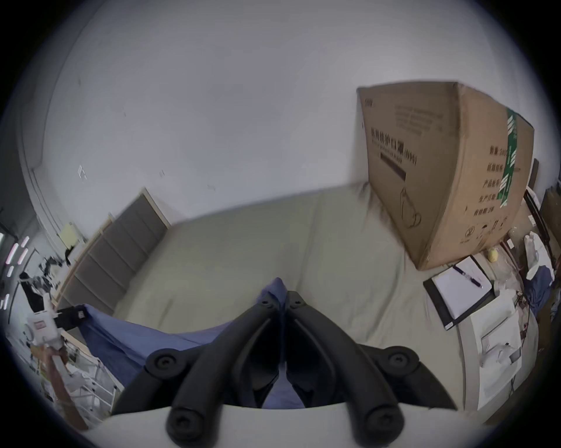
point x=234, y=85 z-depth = 23 inches.
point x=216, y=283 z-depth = 23 inches.
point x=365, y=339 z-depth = 12 inches.
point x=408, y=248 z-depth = 18 inches.
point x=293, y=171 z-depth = 34 inches.
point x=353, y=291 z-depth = 16 inches.
